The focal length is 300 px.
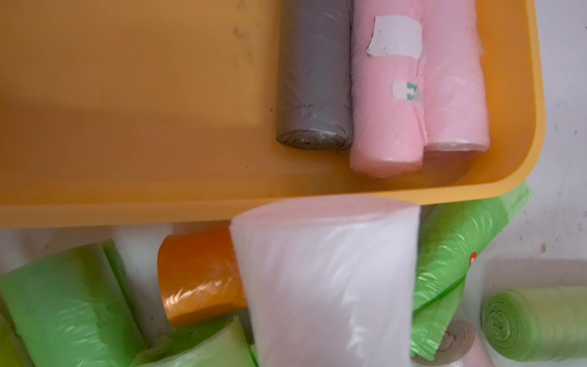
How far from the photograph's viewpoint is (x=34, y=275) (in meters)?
0.149

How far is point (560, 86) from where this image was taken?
0.267 m

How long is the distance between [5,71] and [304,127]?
0.168 m

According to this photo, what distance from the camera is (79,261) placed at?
15.7 centimetres

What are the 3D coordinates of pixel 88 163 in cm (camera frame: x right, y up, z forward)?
(-11.7, 1.0, 19.3)

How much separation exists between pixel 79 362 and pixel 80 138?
0.114 m

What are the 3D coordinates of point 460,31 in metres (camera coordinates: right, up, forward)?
(0.115, 0.097, 0.198)

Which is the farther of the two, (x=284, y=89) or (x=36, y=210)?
(x=284, y=89)

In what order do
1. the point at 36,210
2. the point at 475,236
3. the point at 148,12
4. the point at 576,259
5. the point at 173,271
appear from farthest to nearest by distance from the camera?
the point at 576,259 > the point at 148,12 > the point at 475,236 > the point at 173,271 > the point at 36,210

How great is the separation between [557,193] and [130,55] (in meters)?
0.356

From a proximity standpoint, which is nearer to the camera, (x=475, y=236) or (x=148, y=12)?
(x=475, y=236)

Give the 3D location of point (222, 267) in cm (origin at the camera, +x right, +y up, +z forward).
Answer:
(-3.5, -4.1, 15.8)

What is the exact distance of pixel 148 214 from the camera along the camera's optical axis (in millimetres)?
128

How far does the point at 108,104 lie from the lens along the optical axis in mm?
199

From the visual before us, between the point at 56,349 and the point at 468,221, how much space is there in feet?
0.764

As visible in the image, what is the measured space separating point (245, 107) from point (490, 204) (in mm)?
178

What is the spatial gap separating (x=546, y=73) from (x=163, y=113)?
1.094ft

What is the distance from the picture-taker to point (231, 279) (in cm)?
15.9

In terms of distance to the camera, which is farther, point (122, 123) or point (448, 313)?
point (122, 123)

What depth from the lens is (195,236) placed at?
0.169 m

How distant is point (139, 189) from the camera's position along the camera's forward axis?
194 mm

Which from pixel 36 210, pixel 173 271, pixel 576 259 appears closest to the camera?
pixel 36 210

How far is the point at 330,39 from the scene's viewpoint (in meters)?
0.187
